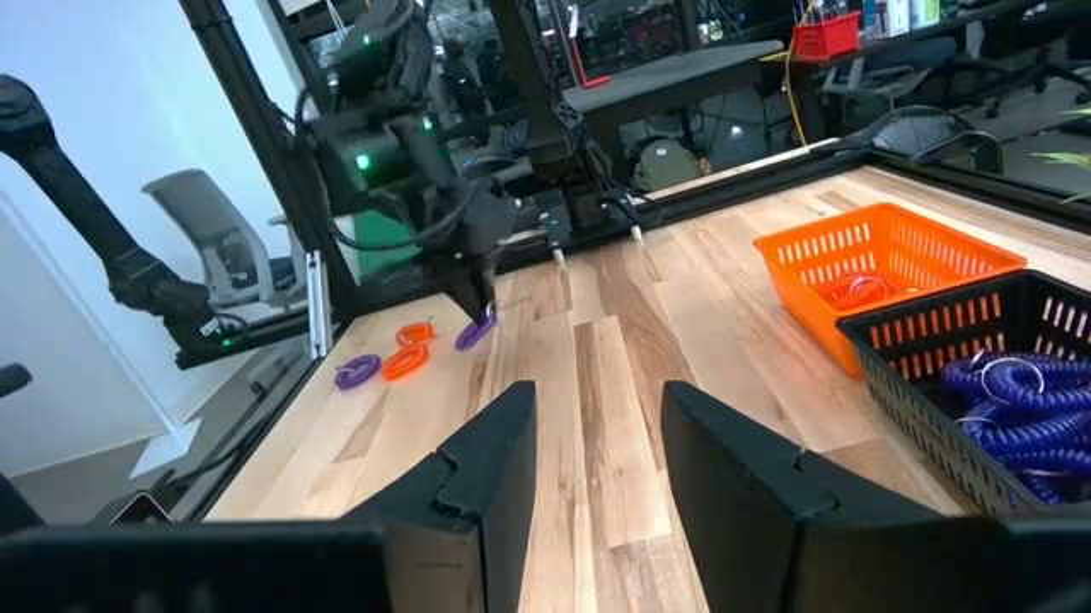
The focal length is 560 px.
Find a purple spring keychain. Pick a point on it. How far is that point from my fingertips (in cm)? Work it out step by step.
Where the fingertips would meet: pixel (606, 403), depth ≈ 10.9 cm
Purple spring keychain: pixel (358, 368), depth ≈ 59.9 cm
Forward = object depth - fingertip depth = 59.9 - 10.9 = 49.0 cm
Right of the fingertips ≈ -21.8 cm
Down from the fingertips ≈ 4.6 cm
Distance = √(forward² + right² + down²) = √(49.0² + (-21.8)² + 4.6²) = 53.8 cm
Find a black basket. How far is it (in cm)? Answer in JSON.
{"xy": [1020, 312], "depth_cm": 30.8}
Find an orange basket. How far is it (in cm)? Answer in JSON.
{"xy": [870, 257], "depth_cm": 45.0}
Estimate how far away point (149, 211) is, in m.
2.565
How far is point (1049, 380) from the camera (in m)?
0.262
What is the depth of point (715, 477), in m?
0.080
